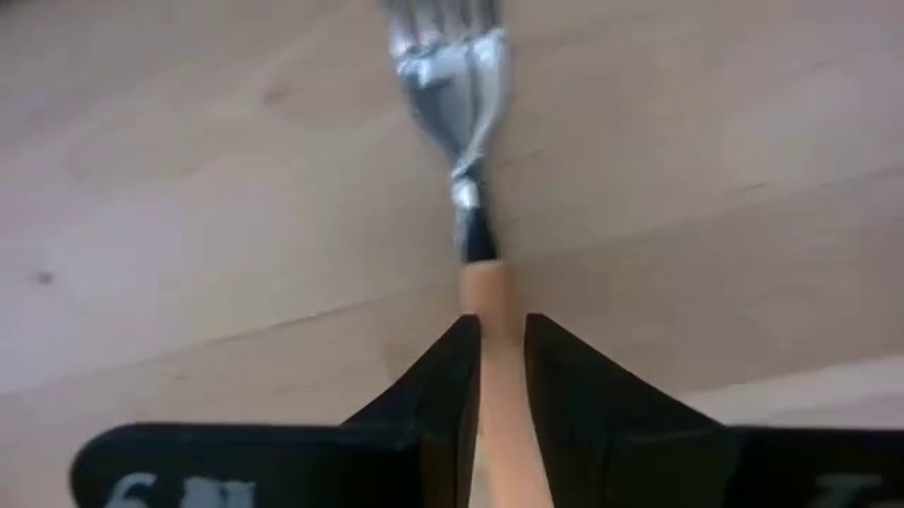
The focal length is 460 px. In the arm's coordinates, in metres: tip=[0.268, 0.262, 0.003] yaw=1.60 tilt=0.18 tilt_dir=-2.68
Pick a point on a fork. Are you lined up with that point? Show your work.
Fork: pixel (466, 99)
Where the gripper would land: (498, 337)
Gap right in the picture ≈ -0.006 m
Gap up in the picture ≈ 0.055 m
Picture right, in the arm's axes = (cos(yaw), sin(yaw)) = (cos(1.60), sin(1.60)) = (-0.029, 1.000)
Picture up, in the arm's axes = (-sin(yaw), cos(yaw)) = (-1.000, -0.029)
Move = gap right × picture right + gap up × picture up = -0.006 × (-0.029, 1.000) + 0.055 × (-1.000, -0.029) = (-0.055, -0.008) m
Goal = tip + move = (0.268, 0.262) + (-0.055, -0.008) = (0.213, 0.254) m
Distance to move = √((-0.055)² + (-0.008)²) = 0.056 m
Lined up (within 0.02 m)? 0.056 ≥ 0.02, so no
